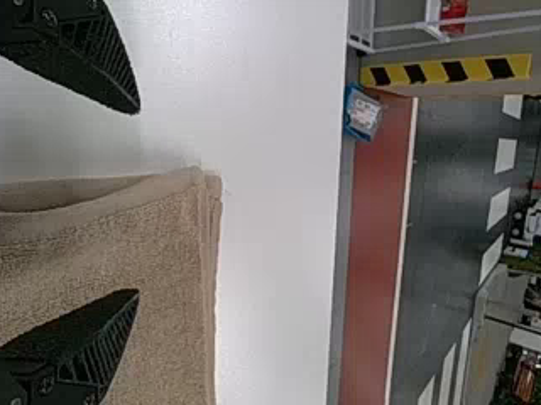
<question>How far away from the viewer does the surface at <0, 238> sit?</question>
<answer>approx. 0.188 metres</answer>
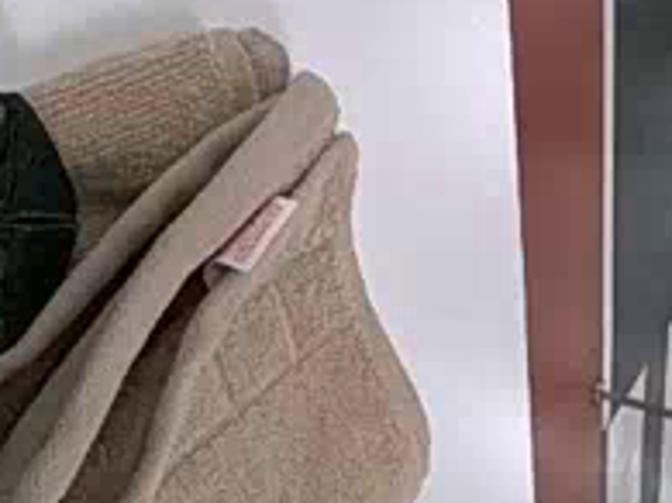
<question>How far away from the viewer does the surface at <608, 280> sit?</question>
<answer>approx. 3.323 metres</answer>
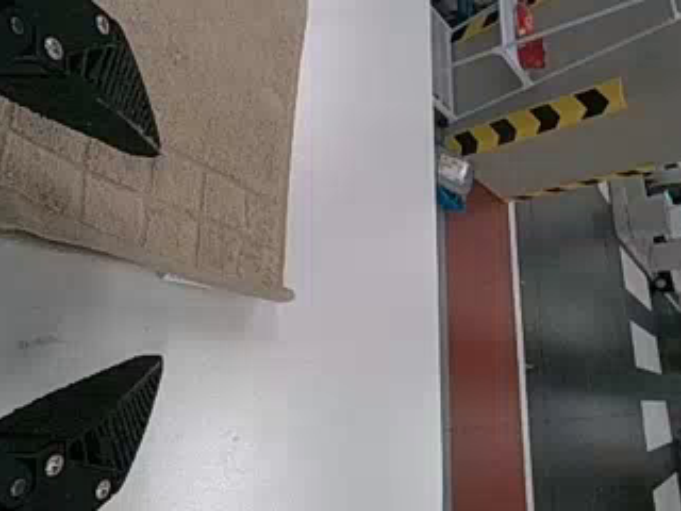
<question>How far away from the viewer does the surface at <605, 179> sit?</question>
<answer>approx. 2.519 metres</answer>
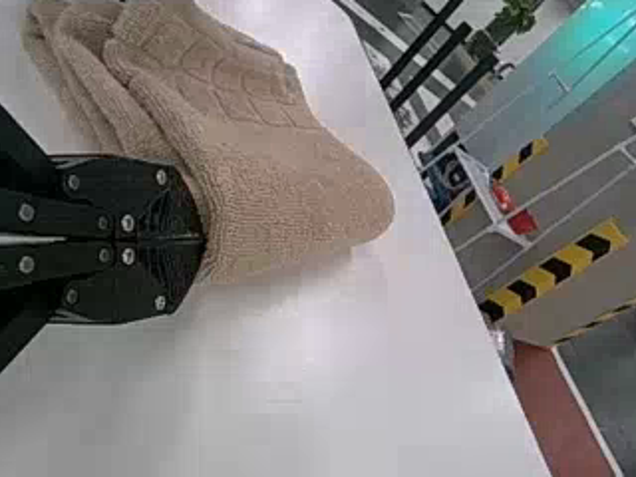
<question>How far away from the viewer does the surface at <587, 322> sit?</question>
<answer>approx. 2.343 metres</answer>
